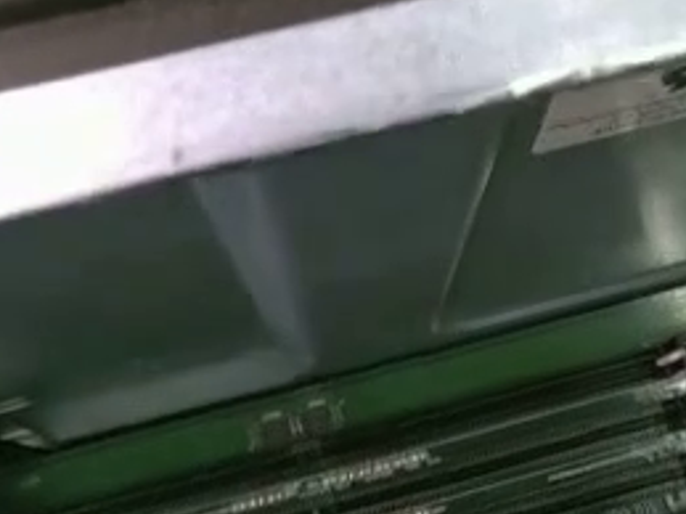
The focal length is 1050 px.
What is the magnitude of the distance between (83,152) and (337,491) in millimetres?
149

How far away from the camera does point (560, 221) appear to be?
0.133 m

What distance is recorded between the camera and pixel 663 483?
7.56 inches

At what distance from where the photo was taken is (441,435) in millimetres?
196

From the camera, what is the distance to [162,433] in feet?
0.652

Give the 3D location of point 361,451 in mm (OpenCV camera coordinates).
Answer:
(4, 36, 196)

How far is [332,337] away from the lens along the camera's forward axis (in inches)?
6.77

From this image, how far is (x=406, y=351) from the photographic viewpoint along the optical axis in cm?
19.8

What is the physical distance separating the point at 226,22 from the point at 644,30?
0.022 metres

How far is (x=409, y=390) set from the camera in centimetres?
19.9

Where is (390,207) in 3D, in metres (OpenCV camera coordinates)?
(0.005, -0.005, 0.110)

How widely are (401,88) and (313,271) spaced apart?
0.075 meters

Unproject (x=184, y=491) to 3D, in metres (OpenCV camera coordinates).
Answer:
(-0.029, 0.043, 0.196)

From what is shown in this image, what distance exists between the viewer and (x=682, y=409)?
7.65 inches

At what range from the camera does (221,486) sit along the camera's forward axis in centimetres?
19.6

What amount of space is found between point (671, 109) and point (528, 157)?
14 millimetres
